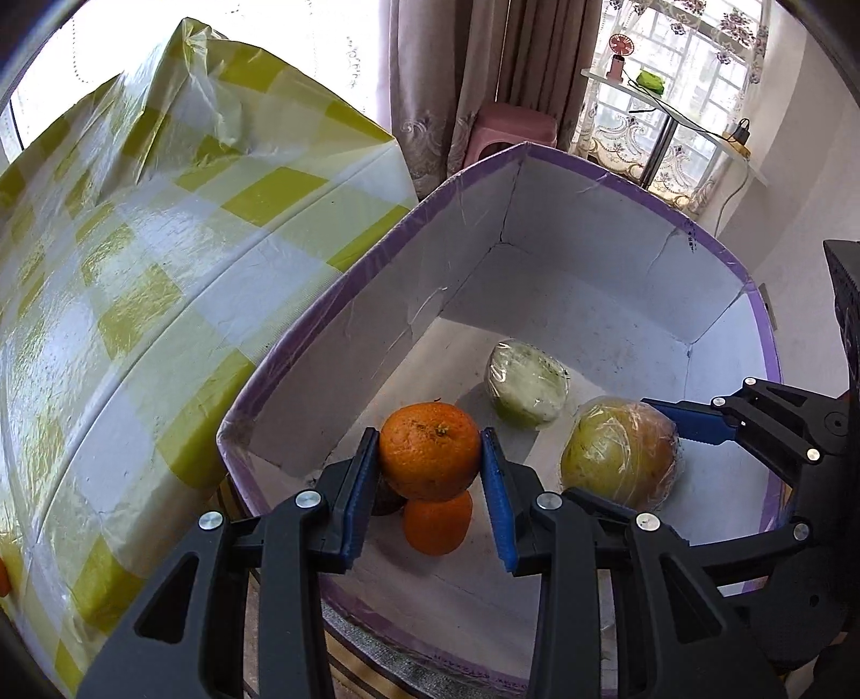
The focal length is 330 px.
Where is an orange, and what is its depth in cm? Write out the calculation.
Pixel: (428, 442)
Endpoints: (379, 447), (480, 454)
Apparent span = sqrt((480 - 379)^2 + (454 - 447)^2) = 101 px
Physical span: about 3.4 cm
Depth = focal length * physical span / apparent span = 330 * 3.4 / 101 = 11.1 cm
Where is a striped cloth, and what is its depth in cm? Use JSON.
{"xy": [177, 219], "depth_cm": 16.6}
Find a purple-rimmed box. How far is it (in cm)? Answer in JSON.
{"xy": [536, 246], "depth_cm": 30.6}
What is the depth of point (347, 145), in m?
0.199
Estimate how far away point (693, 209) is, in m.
1.130
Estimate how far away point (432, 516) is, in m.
0.155
